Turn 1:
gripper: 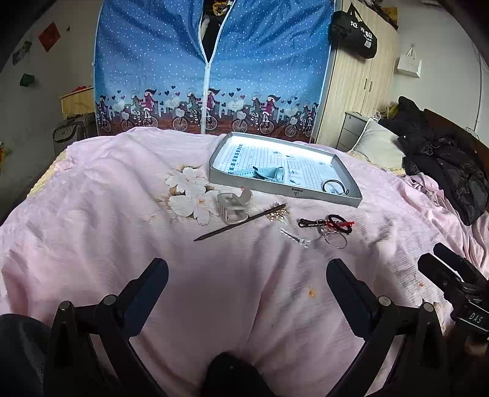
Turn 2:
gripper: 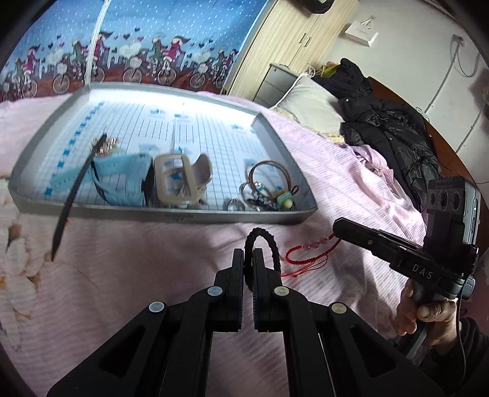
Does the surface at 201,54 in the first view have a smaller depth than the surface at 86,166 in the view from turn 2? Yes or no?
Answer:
no
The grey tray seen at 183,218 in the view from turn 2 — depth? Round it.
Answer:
15 cm
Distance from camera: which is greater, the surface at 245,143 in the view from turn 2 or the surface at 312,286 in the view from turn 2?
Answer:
the surface at 245,143 in the view from turn 2
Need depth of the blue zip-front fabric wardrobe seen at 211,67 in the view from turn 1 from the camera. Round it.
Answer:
83 cm
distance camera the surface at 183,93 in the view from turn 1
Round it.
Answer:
89 cm
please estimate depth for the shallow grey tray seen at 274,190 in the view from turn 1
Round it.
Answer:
38 cm
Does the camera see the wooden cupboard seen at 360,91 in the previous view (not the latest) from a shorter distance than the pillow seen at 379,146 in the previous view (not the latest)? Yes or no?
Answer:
no
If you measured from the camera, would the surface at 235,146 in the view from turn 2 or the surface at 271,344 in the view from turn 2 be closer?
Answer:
the surface at 271,344 in the view from turn 2
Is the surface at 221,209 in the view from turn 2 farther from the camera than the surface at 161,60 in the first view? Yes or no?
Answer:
no
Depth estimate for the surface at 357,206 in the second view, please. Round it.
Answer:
31 cm
